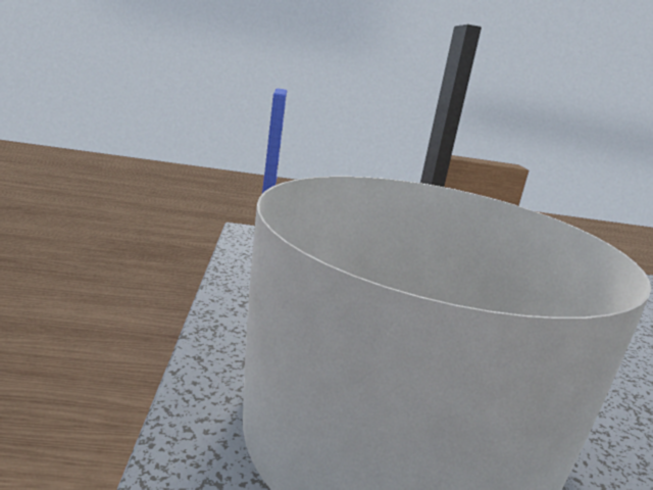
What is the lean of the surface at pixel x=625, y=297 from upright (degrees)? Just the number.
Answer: 1
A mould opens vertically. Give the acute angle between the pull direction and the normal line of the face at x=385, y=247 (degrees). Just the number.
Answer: 88
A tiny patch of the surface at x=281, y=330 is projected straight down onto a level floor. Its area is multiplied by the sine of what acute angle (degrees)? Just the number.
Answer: 2
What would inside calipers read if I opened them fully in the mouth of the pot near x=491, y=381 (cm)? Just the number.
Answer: 20.6
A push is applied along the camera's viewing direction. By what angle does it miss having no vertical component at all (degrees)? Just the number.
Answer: 20
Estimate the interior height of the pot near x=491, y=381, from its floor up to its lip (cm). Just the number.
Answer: 13.3
